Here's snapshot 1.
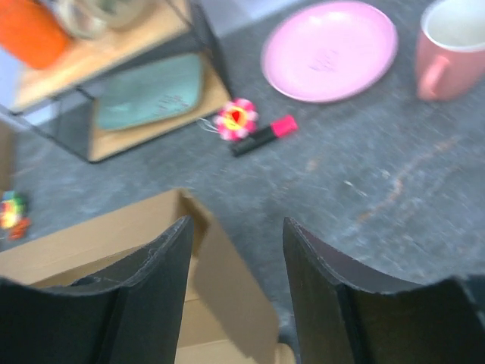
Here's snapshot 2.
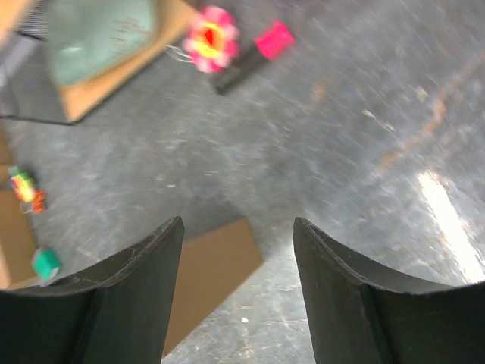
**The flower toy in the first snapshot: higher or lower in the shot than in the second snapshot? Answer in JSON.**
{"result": "lower"}

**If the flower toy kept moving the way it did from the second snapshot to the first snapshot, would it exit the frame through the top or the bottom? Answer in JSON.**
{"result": "the bottom"}

